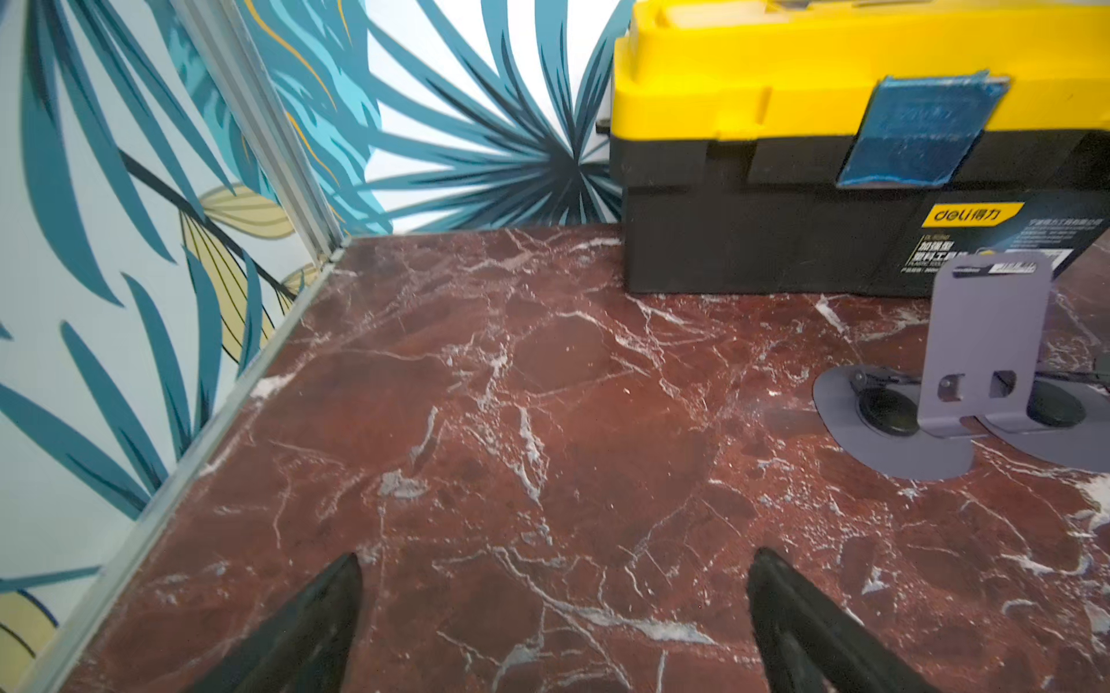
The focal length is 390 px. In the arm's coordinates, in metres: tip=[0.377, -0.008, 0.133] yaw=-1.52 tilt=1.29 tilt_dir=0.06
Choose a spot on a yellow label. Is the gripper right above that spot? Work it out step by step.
Yellow label: pixel (971, 215)
Going straight down, the gripper lands at: (561, 671)
Offset right in the image ≈ 0.289 m
Offset up in the image ≈ 0.219 m
Image right, in the arm's axes = (cos(yaw), sin(yaw)) = (cos(-1.52), sin(-1.52)) = (0.051, -0.999)
Image up, in the arm's axes = (-sin(yaw), cos(yaw)) = (0.999, 0.051)
Move = offset right × image right + offset up × image up = 0.289 × (0.051, -0.999) + 0.219 × (0.999, 0.051) = (0.234, -0.278) m
Goal = tip + move = (0.377, -0.008) + (0.234, -0.278) = (0.611, -0.286) m
Length of the move = √(0.234² + (-0.278)²) = 0.363 m
Lined up (within 0.02 m)? 0.363 ≥ 0.02, so no
